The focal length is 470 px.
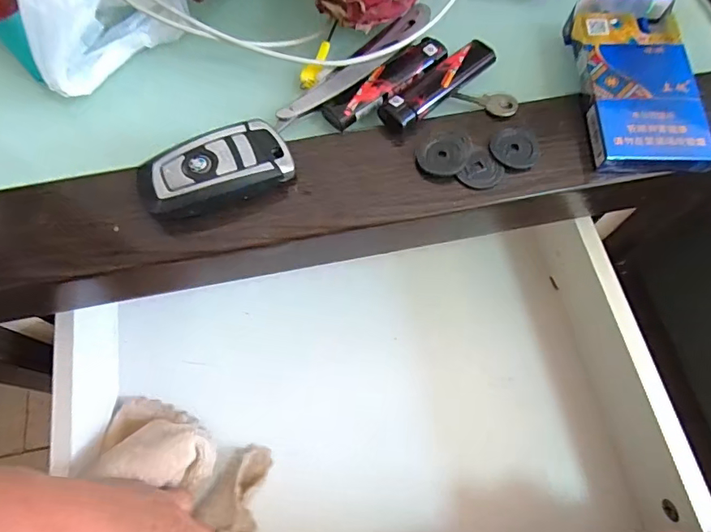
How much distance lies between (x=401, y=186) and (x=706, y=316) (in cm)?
41.7

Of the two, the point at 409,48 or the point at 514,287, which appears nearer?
the point at 409,48

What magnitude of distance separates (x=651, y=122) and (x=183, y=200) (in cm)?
23.9

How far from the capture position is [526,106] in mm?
265

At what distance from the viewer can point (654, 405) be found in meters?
0.297

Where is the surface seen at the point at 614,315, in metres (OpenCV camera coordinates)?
(0.174, 0.034, 0.318)

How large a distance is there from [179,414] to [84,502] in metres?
0.147

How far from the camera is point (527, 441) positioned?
13.55 inches

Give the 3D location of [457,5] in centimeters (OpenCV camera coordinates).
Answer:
(6.1, -15.7, 28.6)

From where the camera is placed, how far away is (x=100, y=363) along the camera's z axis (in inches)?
13.63

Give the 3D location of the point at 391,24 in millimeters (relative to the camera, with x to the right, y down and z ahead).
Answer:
(22, -147, 289)

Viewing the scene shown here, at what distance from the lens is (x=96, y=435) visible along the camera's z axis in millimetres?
321

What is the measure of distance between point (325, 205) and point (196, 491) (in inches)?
9.02

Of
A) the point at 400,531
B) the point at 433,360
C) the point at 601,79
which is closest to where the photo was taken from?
the point at 601,79

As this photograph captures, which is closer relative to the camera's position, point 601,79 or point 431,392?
point 601,79

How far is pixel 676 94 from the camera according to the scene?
9.75 inches

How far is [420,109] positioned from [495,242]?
7.03 inches

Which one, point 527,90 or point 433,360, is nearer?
point 527,90

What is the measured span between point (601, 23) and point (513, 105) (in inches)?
2.72

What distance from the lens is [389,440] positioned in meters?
0.360

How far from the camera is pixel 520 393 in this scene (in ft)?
1.166

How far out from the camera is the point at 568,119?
25.9 cm

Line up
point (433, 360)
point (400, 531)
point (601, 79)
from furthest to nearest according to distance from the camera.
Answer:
point (433, 360)
point (400, 531)
point (601, 79)
